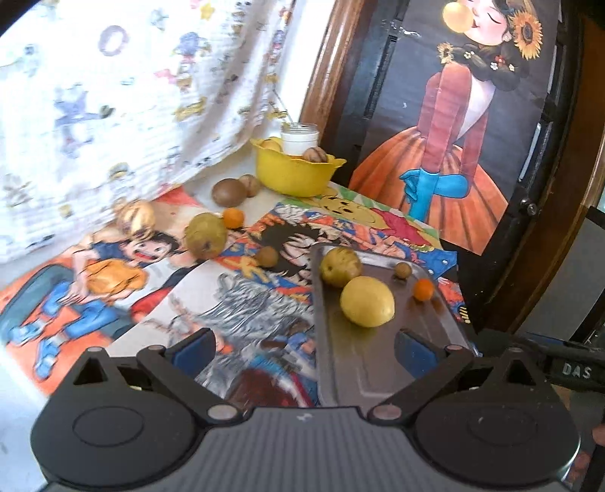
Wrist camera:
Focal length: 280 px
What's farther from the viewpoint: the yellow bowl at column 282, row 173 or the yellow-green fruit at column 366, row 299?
The yellow bowl, by depth.
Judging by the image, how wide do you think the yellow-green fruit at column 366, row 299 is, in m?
About 0.063 m.
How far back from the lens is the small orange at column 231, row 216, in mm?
That's 406 mm.
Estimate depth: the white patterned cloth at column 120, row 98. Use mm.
206 mm from the camera.
